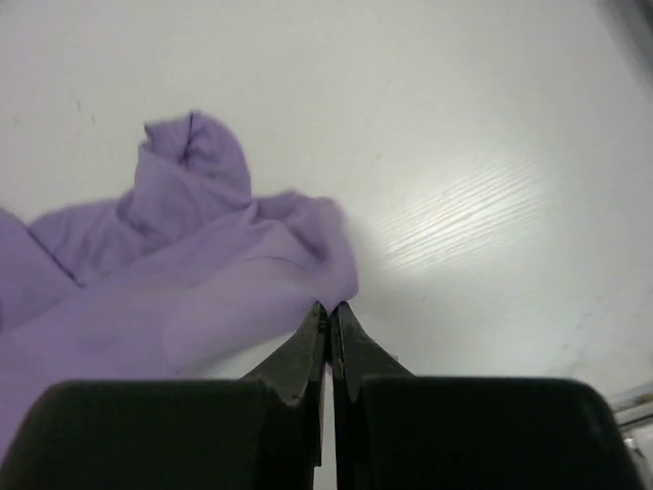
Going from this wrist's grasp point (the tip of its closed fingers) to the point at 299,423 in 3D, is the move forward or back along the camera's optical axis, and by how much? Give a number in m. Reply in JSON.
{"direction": "back", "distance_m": 0.101}

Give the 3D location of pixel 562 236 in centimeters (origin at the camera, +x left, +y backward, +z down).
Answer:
(-21.6, -37.2, -1.1)

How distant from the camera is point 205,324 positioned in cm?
34.9

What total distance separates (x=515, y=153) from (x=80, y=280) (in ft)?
1.57

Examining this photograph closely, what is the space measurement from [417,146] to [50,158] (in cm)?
42.9

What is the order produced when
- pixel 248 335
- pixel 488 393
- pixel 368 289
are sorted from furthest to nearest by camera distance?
pixel 368 289
pixel 248 335
pixel 488 393

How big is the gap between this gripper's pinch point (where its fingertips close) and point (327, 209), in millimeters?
227

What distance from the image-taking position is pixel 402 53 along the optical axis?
0.41m

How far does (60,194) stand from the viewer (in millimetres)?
470

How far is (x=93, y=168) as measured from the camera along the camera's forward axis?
0.46 metres

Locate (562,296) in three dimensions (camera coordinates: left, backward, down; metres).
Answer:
(-0.215, -0.370, 0.045)

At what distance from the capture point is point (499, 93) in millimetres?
388

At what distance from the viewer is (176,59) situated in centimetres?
45.2

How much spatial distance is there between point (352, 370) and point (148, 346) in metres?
0.34

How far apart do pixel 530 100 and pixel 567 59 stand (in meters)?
0.05

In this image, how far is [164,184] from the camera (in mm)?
406

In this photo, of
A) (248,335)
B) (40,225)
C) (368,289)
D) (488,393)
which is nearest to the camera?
(488,393)

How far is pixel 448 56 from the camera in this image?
0.40 metres

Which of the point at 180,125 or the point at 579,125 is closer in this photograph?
the point at 579,125

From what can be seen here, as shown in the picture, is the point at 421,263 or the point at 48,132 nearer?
the point at 421,263

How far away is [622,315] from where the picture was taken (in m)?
0.36

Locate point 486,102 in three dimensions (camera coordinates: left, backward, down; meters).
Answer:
(-0.151, -0.390, -0.142)

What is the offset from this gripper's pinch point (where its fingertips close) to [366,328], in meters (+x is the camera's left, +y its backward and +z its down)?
(-0.037, -0.252, 0.057)

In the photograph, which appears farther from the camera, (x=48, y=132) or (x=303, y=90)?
(x=48, y=132)

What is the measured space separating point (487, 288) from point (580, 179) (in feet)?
0.44

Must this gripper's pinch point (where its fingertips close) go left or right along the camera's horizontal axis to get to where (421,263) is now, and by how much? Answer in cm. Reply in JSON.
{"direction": "right", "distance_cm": 9.1}

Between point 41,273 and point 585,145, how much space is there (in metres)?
0.59
